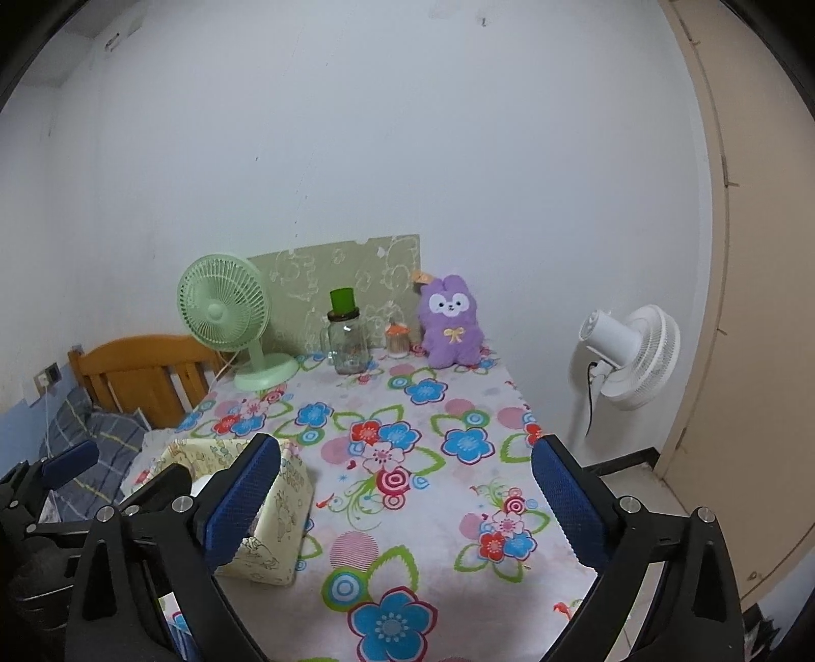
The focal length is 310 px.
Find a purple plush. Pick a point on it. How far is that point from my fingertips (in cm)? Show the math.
Where the fingertips would meet: pixel (407, 435), depth ≈ 12.9 cm
Purple plush: pixel (454, 338), depth ≈ 67.9 cm
Forward = object depth - fingertip depth = 67.9 - 12.9 = 55.0 cm
Right of the fingertips ≈ 10.6 cm
Down from the fingertips ≈ -5.9 cm
Total distance = √(forward² + right² + down²) = √(55.0² + 10.6² + (-5.9)²) = 56.3 cm
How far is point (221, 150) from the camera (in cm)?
60.3
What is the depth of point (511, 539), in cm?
29.7
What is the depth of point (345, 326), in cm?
67.2
